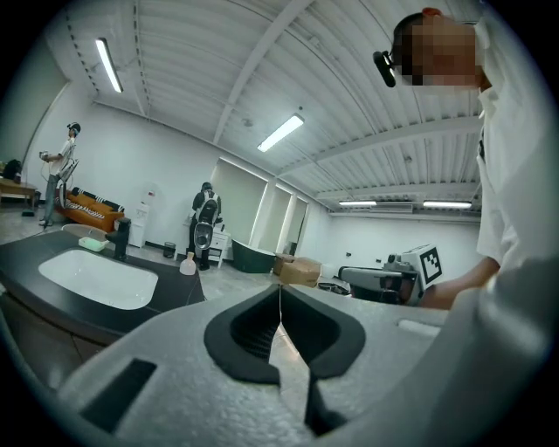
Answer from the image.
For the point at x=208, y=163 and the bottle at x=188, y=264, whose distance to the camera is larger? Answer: Probably the point at x=208, y=163.
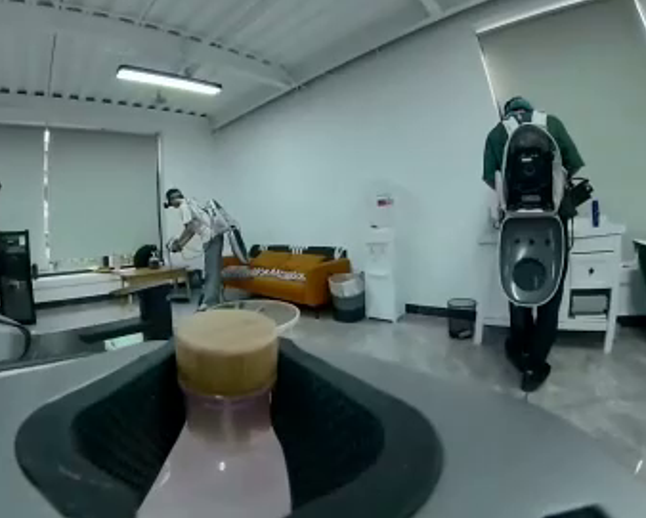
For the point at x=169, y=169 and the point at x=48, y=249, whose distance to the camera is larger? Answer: Probably the point at x=169, y=169.
